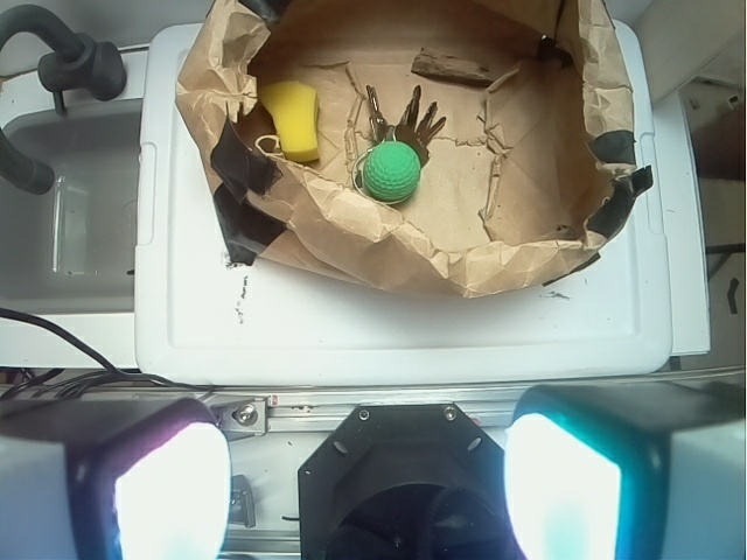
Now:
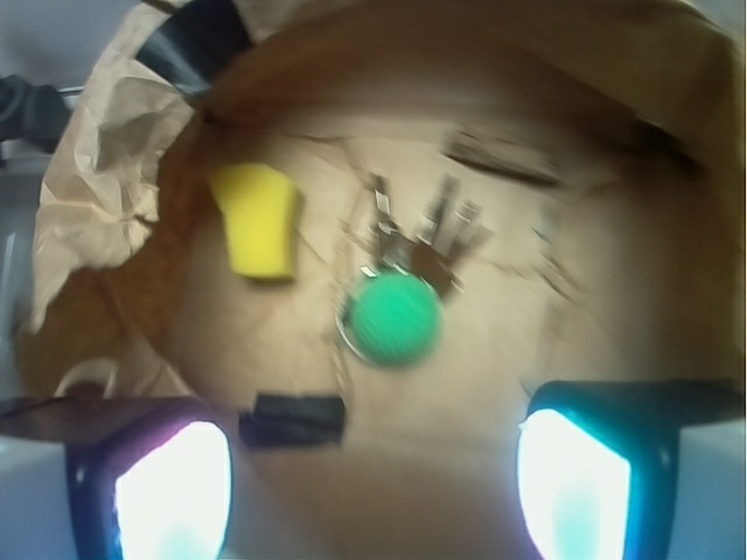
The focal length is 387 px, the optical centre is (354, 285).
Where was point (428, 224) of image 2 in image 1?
[408, 117]
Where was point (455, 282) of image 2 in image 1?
[429, 154]
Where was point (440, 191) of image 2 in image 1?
[412, 96]
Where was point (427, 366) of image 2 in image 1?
[415, 208]
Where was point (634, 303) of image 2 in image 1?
[544, 155]
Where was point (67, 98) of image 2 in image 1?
[123, 55]
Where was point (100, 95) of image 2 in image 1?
[222, 21]
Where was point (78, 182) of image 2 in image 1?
[210, 74]
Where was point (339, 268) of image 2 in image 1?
[349, 150]
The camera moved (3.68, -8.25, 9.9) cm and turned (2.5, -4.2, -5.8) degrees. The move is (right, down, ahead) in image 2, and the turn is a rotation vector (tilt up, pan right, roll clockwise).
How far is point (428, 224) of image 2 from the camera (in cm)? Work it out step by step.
In image 1: (408, 117)
Lens distortion: small
With the camera's turn undone = (408, 117) rotated by (-2.5, 4.2, 5.8) degrees = (452, 142)
Disparity in y = 142 − 224 = -82 px
Pixels from centre = 142 − 285 = -143 px
Depth = (focal length × move down − pixels from centre × move ahead) ÷ disparity = (387 × (-8.25) − (-143) × 9.9) ÷ (-82) = (-3192.75 − (-1415.7)) ÷ (-82) = -1777.05 ÷ (-82) = 21.7 cm
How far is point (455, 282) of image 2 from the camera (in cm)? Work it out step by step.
In image 1: (429, 154)
Lens distortion: small
With the camera's turn undone = (429, 154) rotated by (-2.5, 4.2, 5.8) degrees = (470, 180)
Disparity in y = 180 − 282 = -102 px
Pixels from centre = 180 − 285 = -105 px
Depth = (focal length × move down − pixels from centre × move ahead) ÷ disparity = (387 × (-8.25) − (-105) × 9.9) ÷ (-102) = (-3192.75 − (-1039.5)) ÷ (-102) = -2153.25 ÷ (-102) = 21.1 cm
